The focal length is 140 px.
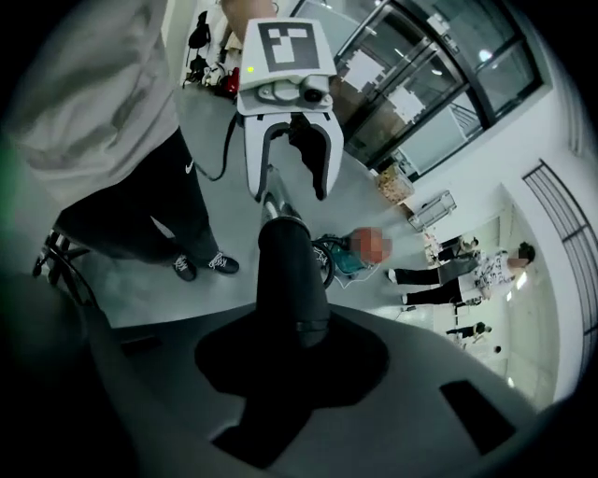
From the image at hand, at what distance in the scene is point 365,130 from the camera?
6.652ft

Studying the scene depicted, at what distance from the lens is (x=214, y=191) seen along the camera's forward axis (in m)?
0.973

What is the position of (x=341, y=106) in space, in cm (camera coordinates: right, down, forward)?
(77.6, -211.8, 183.9)

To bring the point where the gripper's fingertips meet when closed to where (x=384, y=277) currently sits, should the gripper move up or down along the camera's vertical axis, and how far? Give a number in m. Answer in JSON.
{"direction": "down", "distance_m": 0.481}

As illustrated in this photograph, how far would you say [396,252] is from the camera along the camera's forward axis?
1866mm

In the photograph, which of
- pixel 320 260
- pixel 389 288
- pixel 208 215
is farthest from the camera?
pixel 389 288

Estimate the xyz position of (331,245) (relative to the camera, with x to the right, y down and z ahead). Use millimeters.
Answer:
(304, 99, 1170)

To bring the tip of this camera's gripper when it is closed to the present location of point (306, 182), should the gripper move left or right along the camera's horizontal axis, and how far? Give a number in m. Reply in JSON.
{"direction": "right", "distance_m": 0.124}

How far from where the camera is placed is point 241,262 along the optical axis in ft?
2.884

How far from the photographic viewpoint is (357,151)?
2.402m

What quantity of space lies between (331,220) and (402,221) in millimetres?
2056

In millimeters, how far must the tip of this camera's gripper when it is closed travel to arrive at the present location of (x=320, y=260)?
1071

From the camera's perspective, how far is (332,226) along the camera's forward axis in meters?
1.392

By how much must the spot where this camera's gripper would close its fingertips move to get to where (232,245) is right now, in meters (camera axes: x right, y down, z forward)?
(-0.411, 0.025, 0.790)

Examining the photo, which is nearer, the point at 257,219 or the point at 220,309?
the point at 220,309

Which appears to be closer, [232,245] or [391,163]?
[232,245]

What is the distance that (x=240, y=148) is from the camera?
1.254m

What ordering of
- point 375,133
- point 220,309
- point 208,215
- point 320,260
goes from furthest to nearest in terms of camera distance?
point 375,133, point 320,260, point 208,215, point 220,309

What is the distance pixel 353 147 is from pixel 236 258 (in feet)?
9.124

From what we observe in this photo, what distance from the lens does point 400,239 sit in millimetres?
2097

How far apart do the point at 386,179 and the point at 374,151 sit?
1.950ft

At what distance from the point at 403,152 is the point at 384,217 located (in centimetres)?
143.8

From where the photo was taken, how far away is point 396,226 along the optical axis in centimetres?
221.2

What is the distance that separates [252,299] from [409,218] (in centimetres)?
346.7

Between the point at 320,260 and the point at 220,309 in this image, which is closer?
the point at 220,309

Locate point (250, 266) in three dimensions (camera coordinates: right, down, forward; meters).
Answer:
(-0.291, 0.219, 0.898)

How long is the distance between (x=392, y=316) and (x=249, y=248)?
1738mm
